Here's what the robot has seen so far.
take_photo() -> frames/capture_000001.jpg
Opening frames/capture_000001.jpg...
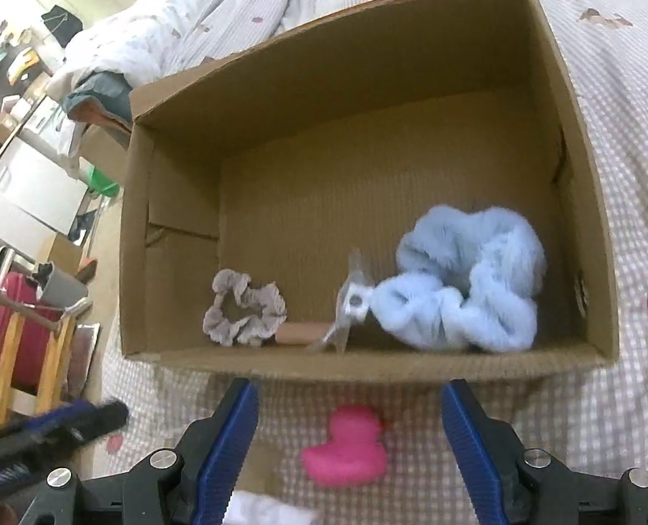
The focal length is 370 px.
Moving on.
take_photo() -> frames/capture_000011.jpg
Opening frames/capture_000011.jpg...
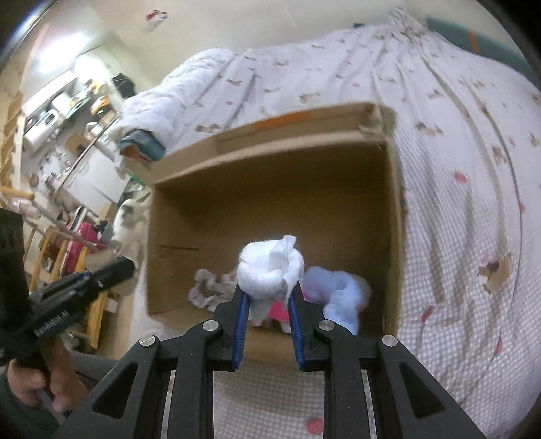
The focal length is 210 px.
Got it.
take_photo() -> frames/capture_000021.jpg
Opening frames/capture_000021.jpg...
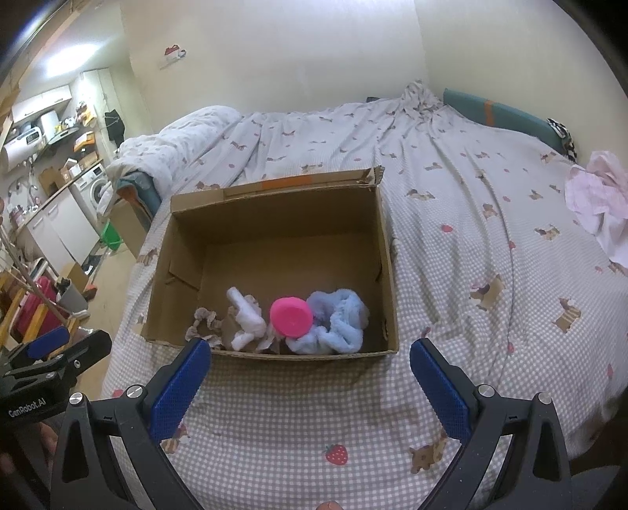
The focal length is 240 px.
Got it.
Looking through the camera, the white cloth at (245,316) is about 27.1 cm away.
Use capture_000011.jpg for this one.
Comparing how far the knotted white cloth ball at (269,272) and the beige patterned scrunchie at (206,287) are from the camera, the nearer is the knotted white cloth ball.
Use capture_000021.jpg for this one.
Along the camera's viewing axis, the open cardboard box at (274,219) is 32.2 cm out.
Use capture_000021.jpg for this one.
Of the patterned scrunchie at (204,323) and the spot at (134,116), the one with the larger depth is the spot at (134,116).
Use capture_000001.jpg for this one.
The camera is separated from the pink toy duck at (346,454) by 17.6 cm.
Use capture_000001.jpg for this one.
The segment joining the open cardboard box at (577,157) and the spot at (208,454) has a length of 16.8 cm.
